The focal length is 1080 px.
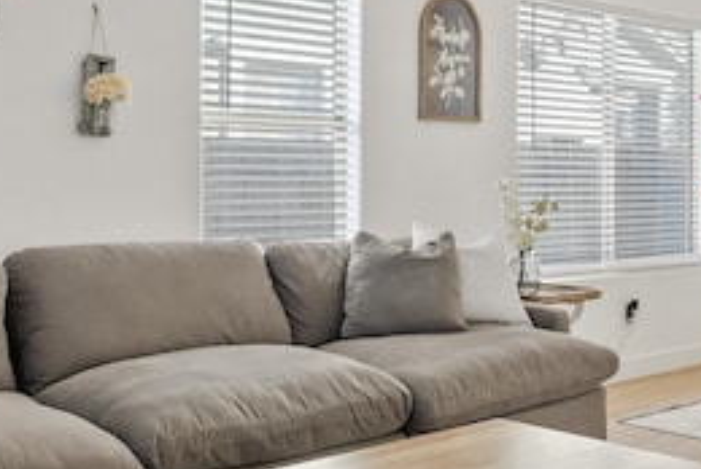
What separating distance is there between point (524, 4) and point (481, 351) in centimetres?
224

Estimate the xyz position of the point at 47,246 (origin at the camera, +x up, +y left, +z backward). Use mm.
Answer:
(-33, 996, -3670)

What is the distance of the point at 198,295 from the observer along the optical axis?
12.0 ft

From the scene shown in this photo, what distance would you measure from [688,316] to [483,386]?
3112 mm

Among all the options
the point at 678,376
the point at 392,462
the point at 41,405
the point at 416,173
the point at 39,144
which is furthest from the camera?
the point at 678,376

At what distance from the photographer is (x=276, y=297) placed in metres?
3.92

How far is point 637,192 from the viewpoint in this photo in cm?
602

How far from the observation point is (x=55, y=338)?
3.33 metres

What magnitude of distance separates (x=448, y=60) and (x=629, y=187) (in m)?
1.65

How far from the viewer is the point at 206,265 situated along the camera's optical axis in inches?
147

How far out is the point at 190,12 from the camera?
4.03m

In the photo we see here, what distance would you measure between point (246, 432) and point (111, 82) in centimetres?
140

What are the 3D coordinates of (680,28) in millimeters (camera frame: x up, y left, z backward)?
(1217, -1950, -6171)

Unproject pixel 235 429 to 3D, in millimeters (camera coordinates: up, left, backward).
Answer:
(-515, 299, -2953)

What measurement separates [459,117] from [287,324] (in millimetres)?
1535

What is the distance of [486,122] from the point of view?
5.09 m

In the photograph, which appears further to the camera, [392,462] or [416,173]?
[416,173]

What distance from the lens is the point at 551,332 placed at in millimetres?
4125

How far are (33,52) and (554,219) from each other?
2.86 meters

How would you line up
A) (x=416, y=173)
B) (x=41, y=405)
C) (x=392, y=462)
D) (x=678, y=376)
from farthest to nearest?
(x=678, y=376) → (x=416, y=173) → (x=41, y=405) → (x=392, y=462)

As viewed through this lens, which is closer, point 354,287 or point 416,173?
point 354,287

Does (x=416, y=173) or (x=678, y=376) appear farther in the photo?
(x=678, y=376)

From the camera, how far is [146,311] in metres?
3.52
